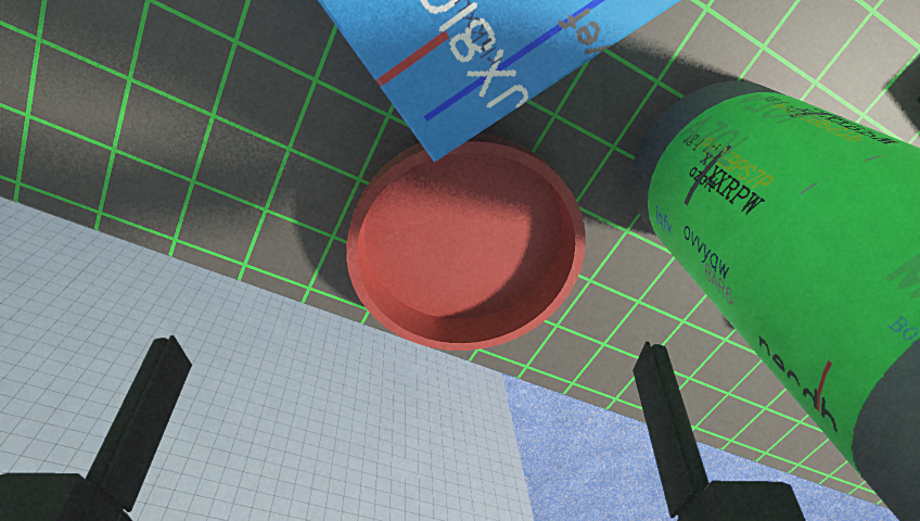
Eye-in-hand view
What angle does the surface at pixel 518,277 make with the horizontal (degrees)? approximately 0 degrees
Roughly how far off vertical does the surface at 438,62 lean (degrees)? approximately 90 degrees
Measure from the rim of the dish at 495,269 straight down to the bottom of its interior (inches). approximately 0.5 in
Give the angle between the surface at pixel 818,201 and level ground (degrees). approximately 90 degrees
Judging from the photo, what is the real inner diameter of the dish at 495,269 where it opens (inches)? approximately 2.7 in
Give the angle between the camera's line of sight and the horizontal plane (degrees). approximately 59 degrees
